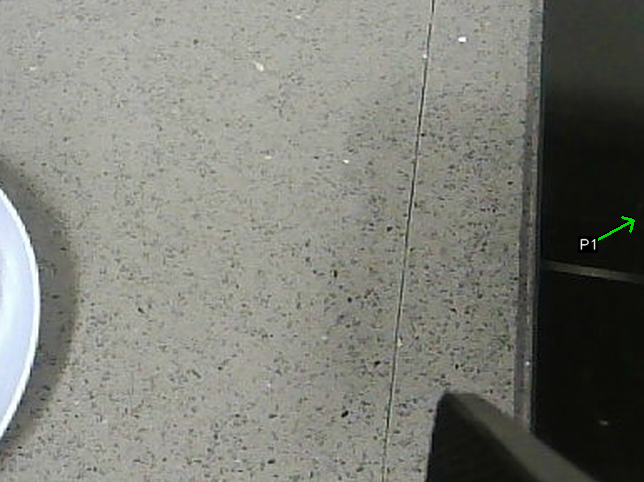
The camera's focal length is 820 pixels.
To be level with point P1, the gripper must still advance 0.279 meters.
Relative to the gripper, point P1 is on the right.
